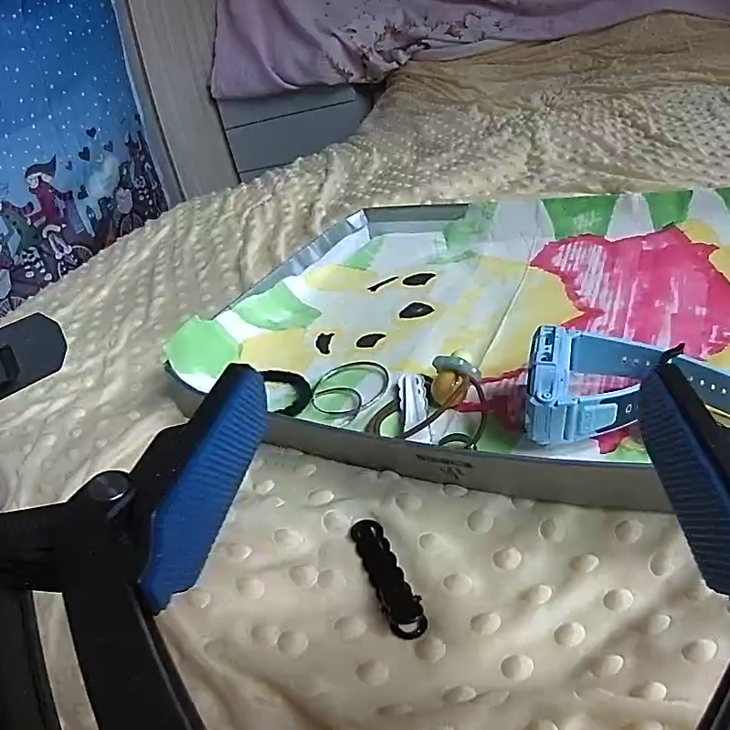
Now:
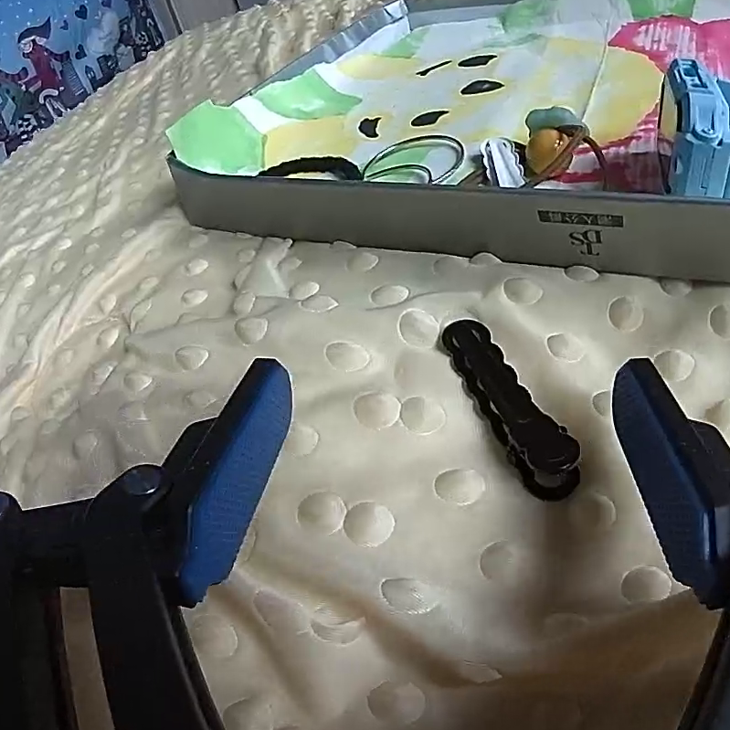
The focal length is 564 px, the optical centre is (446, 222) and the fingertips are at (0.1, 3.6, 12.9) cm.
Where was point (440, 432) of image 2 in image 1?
[342, 592]
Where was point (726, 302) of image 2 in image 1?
[555, 517]
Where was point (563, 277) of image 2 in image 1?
[440, 492]
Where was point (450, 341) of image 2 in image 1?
[356, 533]
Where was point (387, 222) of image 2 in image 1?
[323, 444]
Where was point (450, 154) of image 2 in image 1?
[379, 381]
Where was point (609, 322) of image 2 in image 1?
[467, 526]
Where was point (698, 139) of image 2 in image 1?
[539, 402]
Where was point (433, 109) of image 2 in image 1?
[374, 330]
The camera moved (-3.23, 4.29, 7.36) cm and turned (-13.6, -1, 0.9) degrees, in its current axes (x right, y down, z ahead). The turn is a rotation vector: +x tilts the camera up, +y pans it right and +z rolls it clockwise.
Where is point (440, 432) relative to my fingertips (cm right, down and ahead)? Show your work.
In image 1: (342, 592)
Lens distortion: too large to triangulate
Estimated depth: about 13.0 cm
Right of the camera: about -0.2 cm
Down from the camera: about 5.1 cm
Offset = (right, down, depth) - fingertips = (-0.2, 5.1, 13.0) - (0.1, 3.6, 12.9) = (-0.3, 1.5, 0.1) cm
Is that point where the fingertips would close? maybe
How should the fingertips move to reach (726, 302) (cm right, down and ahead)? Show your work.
In image 1: (555, 517)
Lens distortion: too large to triangulate
Estimated depth: about 14.8 cm
Right of the camera: about 8.1 cm
Down from the camera: about 2.3 cm
Offset = (right, down, depth) - fingertips = (8.1, 2.3, 14.8) - (0.1, 3.6, 12.9) = (8.0, -1.3, 1.9) cm
Is that point where the fingertips would close? no
